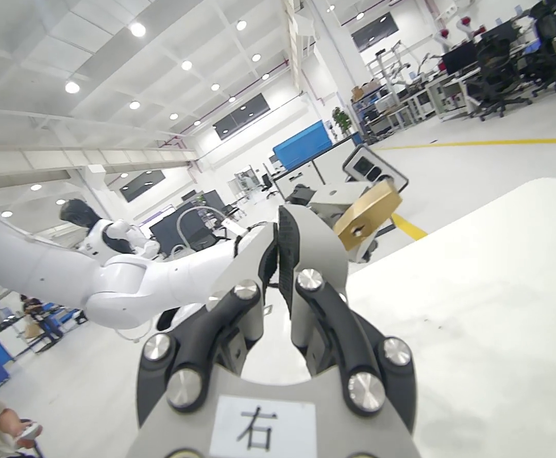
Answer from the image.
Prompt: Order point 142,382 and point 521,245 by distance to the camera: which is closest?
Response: point 142,382

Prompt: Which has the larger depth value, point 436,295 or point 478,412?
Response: point 436,295

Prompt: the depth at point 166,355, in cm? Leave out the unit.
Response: 7.4

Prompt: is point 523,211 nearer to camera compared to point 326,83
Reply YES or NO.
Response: YES

